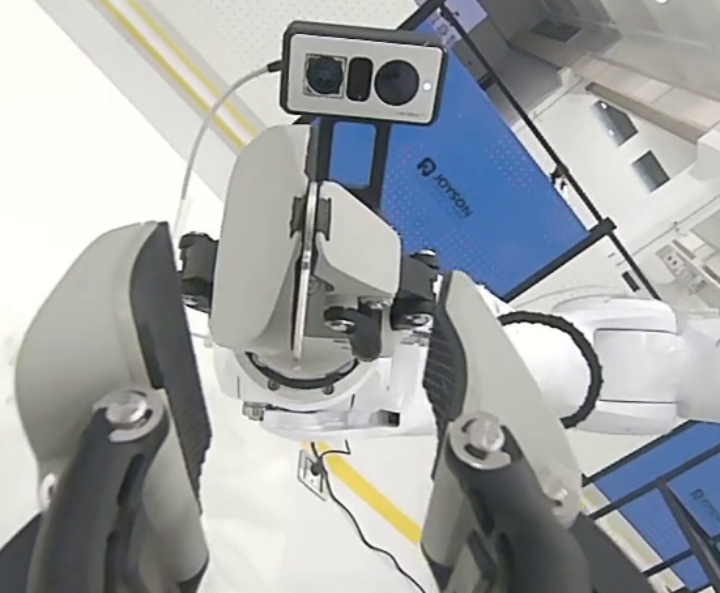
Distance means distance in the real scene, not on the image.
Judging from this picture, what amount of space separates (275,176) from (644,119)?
8.809m

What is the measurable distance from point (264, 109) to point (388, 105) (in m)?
3.138

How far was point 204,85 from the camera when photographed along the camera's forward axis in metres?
3.103

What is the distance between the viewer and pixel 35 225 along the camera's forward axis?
1.388 ft

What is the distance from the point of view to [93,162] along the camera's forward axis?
0.542 m

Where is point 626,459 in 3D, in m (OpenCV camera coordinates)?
(1.771, 1.081, 4.219)

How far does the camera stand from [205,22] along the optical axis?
2.947 metres

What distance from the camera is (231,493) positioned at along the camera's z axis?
44.6cm

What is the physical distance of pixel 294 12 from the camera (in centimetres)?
293.8

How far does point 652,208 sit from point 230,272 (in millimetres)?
7420

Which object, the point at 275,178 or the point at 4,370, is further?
the point at 4,370

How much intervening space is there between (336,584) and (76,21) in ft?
7.532

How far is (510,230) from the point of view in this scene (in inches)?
137.22

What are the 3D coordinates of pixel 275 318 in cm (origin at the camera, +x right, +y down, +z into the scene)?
(-2.1, 0.5, 15.5)

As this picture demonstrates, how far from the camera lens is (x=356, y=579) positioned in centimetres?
183.0

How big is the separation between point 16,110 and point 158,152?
0.200 meters

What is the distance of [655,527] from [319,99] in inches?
194.58

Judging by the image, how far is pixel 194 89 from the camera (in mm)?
3093

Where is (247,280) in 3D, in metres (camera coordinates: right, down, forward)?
(-0.029, -0.004, 0.158)
